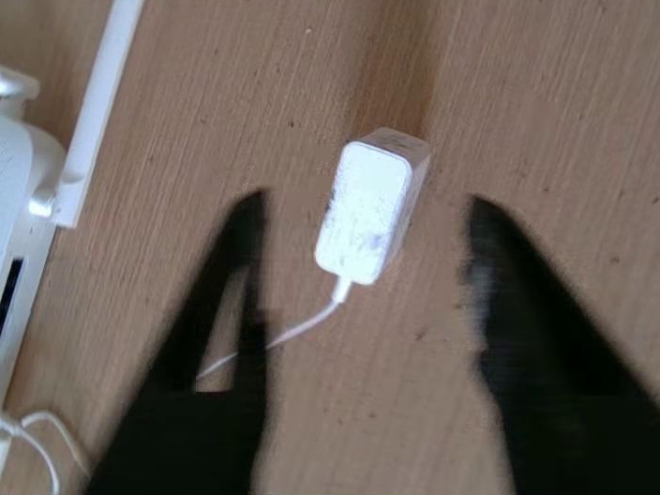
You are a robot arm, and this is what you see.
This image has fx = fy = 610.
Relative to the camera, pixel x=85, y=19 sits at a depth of 32 cm.
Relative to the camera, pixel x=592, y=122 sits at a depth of 27 cm.
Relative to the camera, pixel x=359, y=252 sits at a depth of 23 cm.
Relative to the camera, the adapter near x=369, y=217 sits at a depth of 23 cm.
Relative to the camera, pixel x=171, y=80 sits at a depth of 32 cm.
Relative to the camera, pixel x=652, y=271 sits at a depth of 27 cm.
